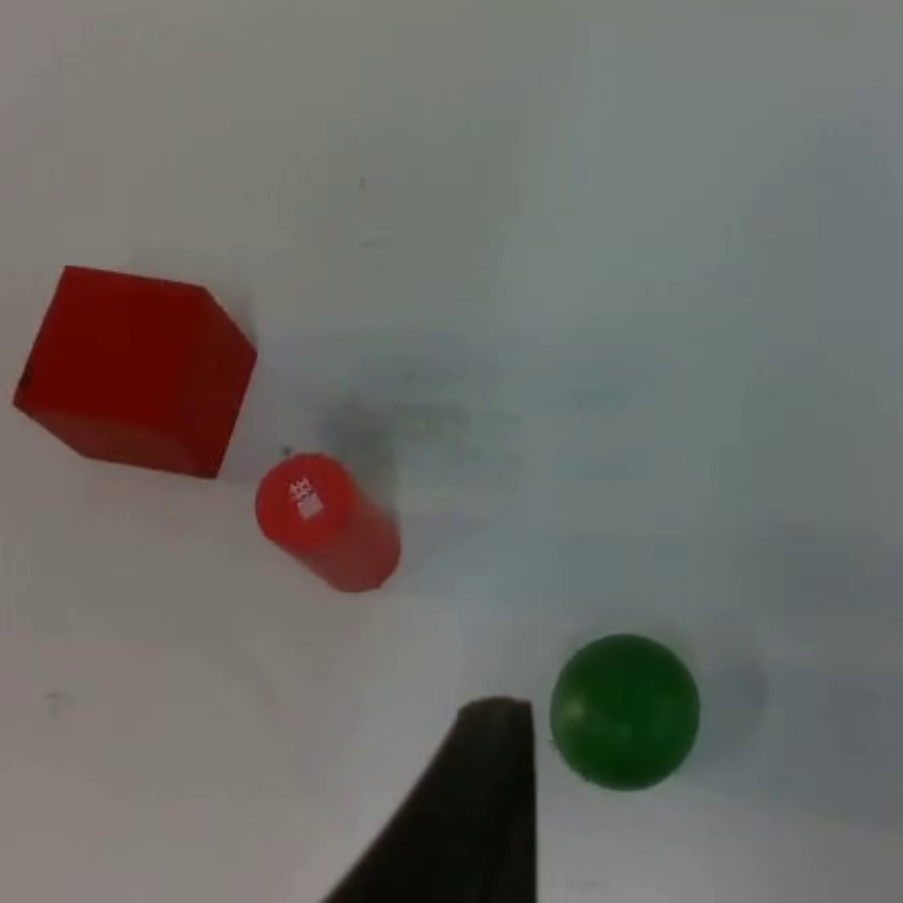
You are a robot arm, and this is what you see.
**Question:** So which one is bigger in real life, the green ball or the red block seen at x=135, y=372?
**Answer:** The red block

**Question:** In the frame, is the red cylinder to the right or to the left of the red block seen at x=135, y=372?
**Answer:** Right

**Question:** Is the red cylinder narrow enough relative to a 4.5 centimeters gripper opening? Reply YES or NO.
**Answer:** YES

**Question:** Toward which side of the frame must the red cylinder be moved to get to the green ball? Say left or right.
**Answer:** Right

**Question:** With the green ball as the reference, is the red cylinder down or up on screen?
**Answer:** Up

